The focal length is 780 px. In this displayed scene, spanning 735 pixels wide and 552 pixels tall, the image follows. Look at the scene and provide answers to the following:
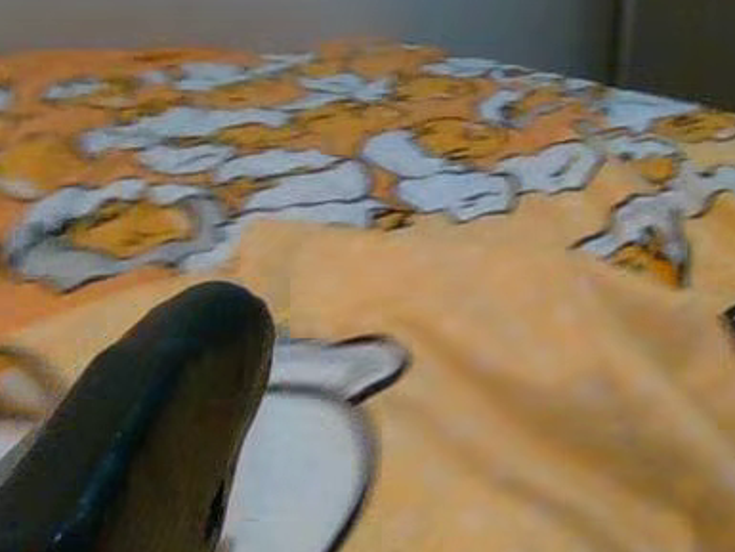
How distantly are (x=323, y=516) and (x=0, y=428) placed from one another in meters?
0.196

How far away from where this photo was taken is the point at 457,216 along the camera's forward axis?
0.625 meters

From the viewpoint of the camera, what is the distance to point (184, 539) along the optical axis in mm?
79

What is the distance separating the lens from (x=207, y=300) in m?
0.095

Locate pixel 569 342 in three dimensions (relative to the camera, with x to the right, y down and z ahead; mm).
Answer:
(100, 33, 376)

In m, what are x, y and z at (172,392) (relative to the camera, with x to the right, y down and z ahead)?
(-0.018, 0.011, 0.076)

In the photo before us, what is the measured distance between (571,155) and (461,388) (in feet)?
1.240

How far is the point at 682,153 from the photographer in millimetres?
723

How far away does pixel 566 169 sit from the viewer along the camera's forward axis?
664 mm

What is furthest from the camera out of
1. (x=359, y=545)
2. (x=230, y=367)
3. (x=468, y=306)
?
(x=468, y=306)

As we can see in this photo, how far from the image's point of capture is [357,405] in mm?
374

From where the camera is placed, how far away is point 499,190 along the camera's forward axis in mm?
663

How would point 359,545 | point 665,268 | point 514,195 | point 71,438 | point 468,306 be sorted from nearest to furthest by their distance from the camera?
point 71,438
point 359,545
point 468,306
point 665,268
point 514,195

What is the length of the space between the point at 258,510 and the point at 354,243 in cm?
18.6

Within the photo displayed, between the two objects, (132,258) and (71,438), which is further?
(132,258)

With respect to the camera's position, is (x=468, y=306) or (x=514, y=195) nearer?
(x=468, y=306)

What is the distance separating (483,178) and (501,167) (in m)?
0.030

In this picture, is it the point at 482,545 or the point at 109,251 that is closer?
the point at 482,545

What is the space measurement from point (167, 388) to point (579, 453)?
31.3 centimetres

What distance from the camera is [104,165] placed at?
2.571ft

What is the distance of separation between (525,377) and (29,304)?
0.342 meters

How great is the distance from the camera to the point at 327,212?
0.647m

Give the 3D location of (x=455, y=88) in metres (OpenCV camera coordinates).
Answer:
(0.115, -0.243, 0.992)
